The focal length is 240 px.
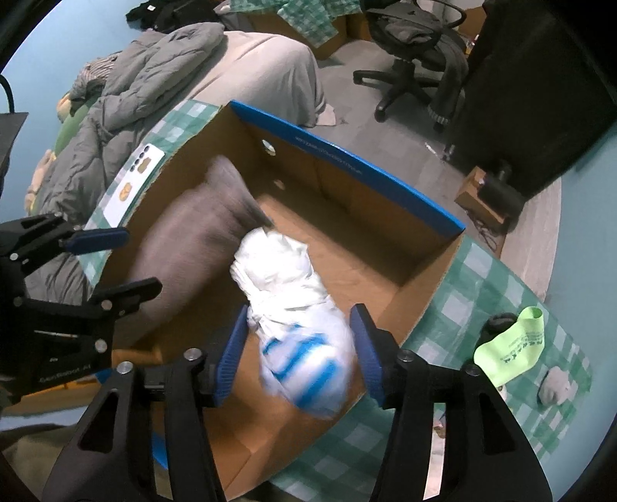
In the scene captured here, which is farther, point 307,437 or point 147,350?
point 147,350

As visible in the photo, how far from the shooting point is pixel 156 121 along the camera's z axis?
2.340ft

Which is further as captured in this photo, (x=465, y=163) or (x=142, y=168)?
(x=465, y=163)

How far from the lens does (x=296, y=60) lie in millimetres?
765

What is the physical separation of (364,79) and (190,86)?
1013 mm

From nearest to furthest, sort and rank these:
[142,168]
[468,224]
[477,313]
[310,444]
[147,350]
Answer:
[310,444] → [477,313] → [147,350] → [142,168] → [468,224]

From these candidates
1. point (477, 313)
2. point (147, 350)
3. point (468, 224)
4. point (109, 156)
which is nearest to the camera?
point (477, 313)

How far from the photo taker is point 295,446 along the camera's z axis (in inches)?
5.00

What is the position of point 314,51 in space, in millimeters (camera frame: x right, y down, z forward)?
(101, -1303, 1162)

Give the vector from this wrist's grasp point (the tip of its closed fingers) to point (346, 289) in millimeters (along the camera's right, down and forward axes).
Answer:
(47, 3, 105)

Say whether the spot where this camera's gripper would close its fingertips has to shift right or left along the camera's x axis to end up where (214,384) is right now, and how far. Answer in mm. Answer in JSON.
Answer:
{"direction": "left", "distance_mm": 28}

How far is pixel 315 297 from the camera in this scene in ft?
0.355

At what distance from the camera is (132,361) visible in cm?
21.0

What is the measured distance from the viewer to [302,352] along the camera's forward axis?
0.295 ft

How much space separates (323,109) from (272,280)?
1.275 m

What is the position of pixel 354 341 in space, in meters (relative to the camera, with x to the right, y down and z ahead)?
(0.027, 0.044, 0.105)

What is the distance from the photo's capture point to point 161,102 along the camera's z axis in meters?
0.685

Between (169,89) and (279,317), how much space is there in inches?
39.20

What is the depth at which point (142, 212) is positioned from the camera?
182mm

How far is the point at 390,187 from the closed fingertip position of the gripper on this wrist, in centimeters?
10.0

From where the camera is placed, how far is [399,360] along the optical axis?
0.236 feet

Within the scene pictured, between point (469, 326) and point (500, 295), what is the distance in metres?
0.056

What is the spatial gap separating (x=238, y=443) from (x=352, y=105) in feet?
4.658

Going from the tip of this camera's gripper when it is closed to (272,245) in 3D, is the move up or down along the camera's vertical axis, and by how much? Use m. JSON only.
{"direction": "up", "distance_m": 0.039}

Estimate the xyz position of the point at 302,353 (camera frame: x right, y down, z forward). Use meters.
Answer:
(0.002, 0.042, 0.090)

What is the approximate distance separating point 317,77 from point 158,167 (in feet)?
3.287

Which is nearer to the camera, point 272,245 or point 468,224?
point 272,245
